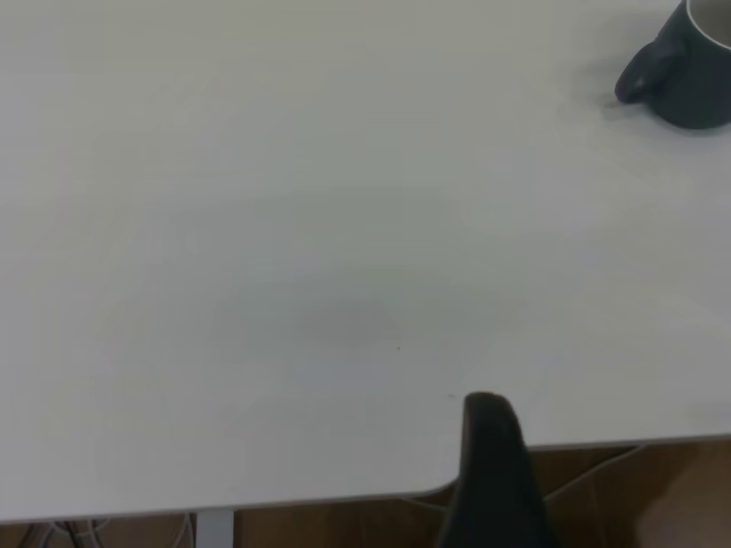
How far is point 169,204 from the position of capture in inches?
21.15

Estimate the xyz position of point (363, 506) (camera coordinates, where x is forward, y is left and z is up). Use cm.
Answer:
(131.0, 1.8, -41.9)

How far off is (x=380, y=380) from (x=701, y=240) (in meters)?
0.263

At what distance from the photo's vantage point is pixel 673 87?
53.6 cm

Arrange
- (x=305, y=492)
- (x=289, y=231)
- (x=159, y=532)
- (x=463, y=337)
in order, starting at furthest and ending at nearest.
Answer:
(x=159, y=532) > (x=289, y=231) > (x=463, y=337) > (x=305, y=492)

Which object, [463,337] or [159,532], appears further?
[159,532]

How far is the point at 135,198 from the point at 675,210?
16.23 inches

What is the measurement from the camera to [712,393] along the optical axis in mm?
475

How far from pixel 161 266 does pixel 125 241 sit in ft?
0.118

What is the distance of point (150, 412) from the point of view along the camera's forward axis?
1.540ft

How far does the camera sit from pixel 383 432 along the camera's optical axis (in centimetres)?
46.4

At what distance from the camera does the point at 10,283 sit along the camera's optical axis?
1.667 feet

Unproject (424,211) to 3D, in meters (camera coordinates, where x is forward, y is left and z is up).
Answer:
(0.536, -0.039, 0.054)

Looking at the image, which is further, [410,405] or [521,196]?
[521,196]

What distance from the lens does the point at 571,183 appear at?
547 millimetres

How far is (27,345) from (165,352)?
94mm

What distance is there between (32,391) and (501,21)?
1.569 ft

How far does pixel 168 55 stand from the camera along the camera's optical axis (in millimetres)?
600

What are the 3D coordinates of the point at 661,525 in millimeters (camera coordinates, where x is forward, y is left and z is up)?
(1291, -527, -446)

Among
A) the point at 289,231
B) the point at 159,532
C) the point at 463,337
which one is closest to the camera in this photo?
the point at 463,337

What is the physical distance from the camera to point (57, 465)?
455 millimetres

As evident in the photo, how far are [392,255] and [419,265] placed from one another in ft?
0.072
